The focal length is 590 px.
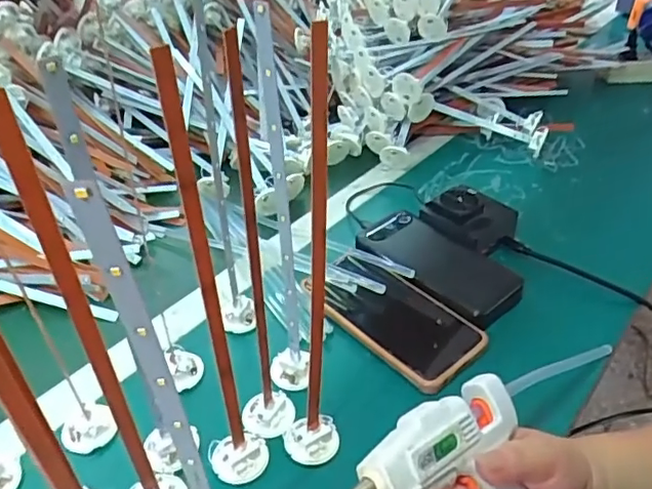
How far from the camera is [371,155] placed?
0.727m

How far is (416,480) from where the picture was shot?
28.8 cm

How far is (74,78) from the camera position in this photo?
2.409ft

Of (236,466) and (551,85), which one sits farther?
(551,85)

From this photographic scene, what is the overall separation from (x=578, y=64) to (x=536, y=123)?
165 millimetres

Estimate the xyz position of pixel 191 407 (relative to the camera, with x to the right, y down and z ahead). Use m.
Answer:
(-0.103, 0.125, 0.453)

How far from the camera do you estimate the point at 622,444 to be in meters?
0.368

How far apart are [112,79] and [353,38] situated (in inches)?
12.26

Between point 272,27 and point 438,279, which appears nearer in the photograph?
point 438,279

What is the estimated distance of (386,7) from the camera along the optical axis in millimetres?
767

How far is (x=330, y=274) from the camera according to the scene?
0.546 meters

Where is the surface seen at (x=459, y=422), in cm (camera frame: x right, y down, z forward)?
(7.2, 9.6, 31.6)

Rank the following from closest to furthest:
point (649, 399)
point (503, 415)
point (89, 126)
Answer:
point (503, 415) → point (89, 126) → point (649, 399)

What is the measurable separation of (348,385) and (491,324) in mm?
136

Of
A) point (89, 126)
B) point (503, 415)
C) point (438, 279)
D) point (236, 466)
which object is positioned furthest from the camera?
point (89, 126)

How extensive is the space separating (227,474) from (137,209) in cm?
33.2

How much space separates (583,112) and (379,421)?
1.824 feet

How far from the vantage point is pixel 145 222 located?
635mm

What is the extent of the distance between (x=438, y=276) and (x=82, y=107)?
49.8cm

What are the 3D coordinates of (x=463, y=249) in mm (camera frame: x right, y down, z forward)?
(133, 5, 566)

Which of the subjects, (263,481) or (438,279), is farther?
(438,279)

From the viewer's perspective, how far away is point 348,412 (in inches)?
17.85

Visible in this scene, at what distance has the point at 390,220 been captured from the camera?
1.988 feet
